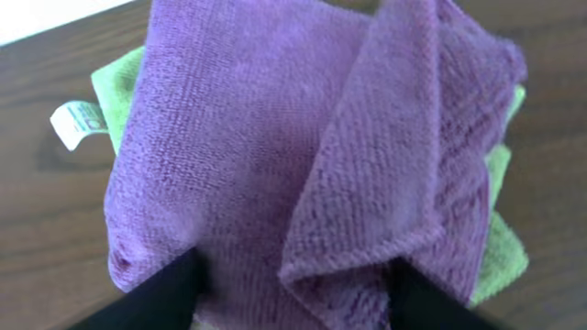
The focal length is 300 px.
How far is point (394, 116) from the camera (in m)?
0.083
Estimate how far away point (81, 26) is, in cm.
19.7
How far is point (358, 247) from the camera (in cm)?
7.4
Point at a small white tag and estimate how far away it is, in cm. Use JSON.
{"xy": [78, 122], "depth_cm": 15.2}
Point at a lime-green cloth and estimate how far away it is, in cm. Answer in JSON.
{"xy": [504, 265], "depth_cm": 10.6}
